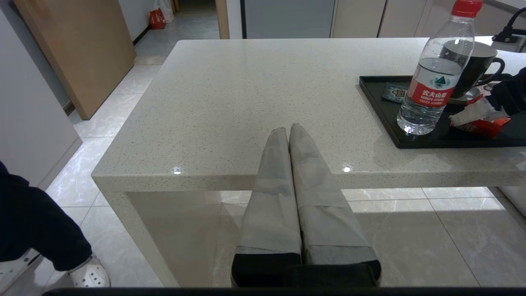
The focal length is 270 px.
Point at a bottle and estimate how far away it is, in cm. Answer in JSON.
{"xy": [448, 48], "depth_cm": 39.5}
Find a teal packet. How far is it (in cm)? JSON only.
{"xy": [395, 91], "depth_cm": 61.0}
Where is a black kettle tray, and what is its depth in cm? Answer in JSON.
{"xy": [446, 137], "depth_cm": 49.3}
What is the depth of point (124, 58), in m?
3.01
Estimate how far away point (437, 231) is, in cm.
138.1
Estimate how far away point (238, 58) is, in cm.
78.7
